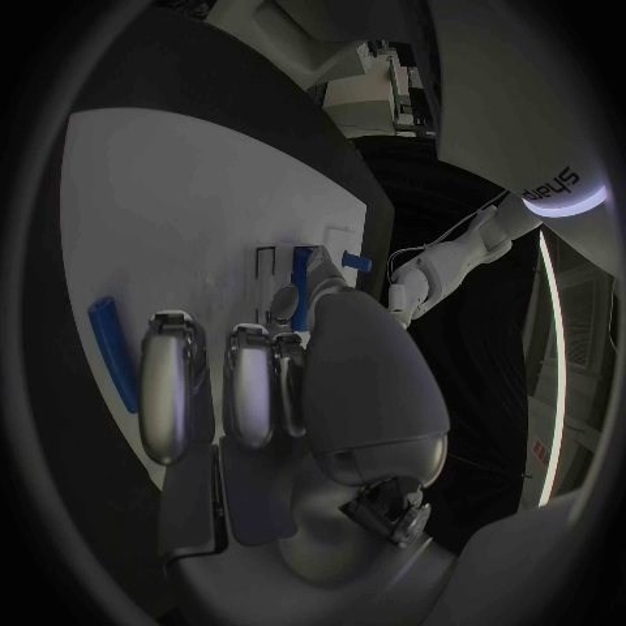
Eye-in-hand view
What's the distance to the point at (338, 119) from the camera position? Somewhere near 38.5 in.
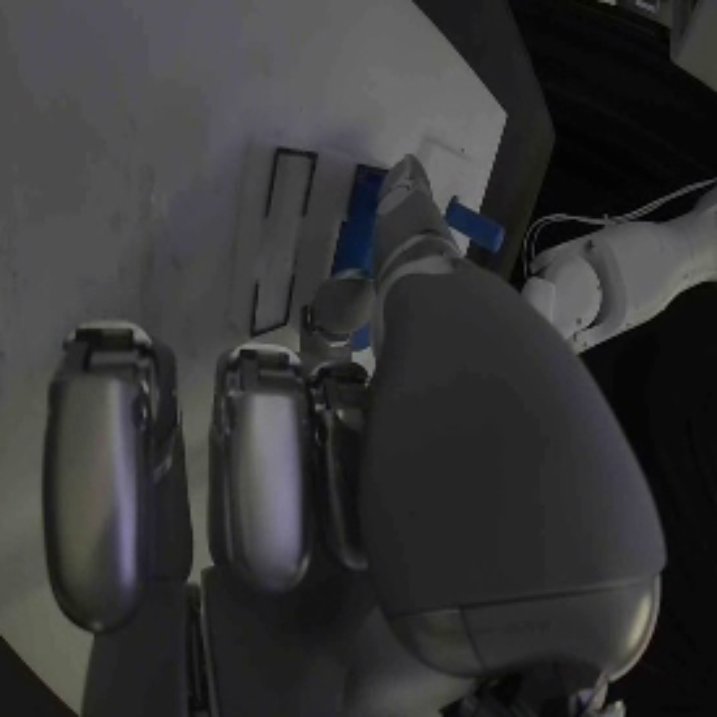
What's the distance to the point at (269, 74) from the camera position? Somewhere near 3.8 in.
